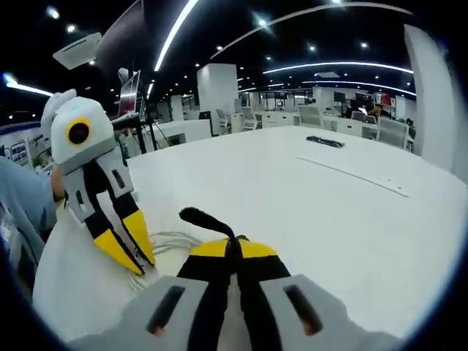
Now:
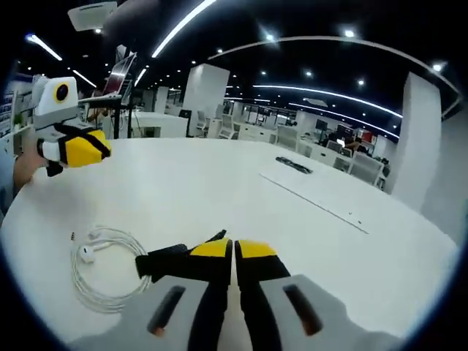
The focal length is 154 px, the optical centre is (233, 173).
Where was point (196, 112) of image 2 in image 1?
[215, 111]
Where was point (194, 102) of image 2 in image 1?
[210, 102]
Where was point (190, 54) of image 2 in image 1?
[191, 58]
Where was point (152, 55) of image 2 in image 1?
[155, 69]
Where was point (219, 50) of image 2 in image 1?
[219, 47]
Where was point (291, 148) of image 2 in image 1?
[317, 126]
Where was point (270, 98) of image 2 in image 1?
[283, 81]
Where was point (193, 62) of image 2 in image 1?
[197, 65]
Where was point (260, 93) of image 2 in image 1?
[272, 78]
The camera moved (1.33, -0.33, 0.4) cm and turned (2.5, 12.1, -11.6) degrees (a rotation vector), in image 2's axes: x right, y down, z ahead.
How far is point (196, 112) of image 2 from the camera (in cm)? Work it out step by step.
Match in image 1: (215, 111)
Lens distortion: too large to triangulate
Depth ≈ 430.9 cm
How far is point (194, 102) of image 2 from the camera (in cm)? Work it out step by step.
Match in image 1: (210, 102)
Lens distortion: too large to triangulate
Depth ≈ 422.1 cm
